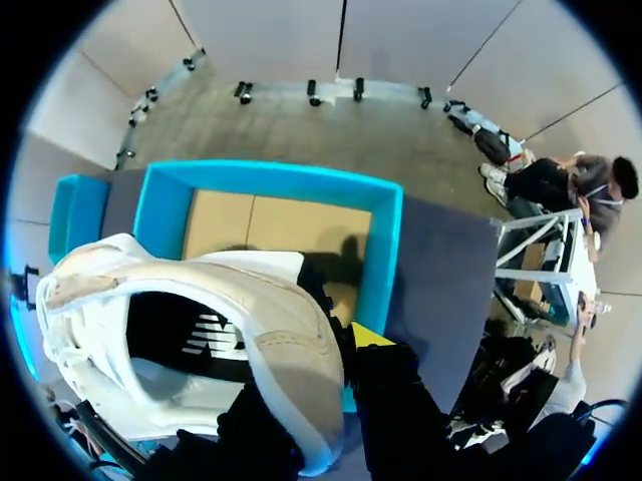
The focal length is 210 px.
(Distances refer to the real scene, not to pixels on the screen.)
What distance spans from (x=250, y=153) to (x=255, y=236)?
3.385ft

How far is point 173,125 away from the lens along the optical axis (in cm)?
111.5

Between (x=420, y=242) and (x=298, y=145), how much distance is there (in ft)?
3.46

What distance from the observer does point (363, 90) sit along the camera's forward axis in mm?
1111

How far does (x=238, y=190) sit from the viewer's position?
33.7cm

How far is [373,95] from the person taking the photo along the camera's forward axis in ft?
3.99

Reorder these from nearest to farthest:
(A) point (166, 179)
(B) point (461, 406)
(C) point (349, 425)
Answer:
(A) point (166, 179), (C) point (349, 425), (B) point (461, 406)

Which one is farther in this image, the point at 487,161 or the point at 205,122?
the point at 487,161

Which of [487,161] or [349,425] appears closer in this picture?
[349,425]

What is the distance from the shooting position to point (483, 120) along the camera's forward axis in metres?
1.23

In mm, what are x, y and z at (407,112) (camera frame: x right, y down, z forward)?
(519, -957, 1224)

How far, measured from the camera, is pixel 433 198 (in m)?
1.21

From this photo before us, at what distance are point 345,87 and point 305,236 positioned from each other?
4.641 ft

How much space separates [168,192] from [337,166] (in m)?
1.01

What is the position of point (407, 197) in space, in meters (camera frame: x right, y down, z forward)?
(0.139, -0.093, 0.381)

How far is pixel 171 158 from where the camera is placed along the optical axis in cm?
109.9

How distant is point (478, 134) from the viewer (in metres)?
1.18

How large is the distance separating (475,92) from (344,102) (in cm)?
100.6

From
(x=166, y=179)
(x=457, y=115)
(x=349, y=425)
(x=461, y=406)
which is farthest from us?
(x=457, y=115)

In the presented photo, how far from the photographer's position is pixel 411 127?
1.22 metres

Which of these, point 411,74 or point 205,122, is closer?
point 411,74

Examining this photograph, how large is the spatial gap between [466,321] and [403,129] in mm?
1278

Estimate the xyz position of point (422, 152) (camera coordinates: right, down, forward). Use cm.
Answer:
(58.1, -62.1, 121.4)
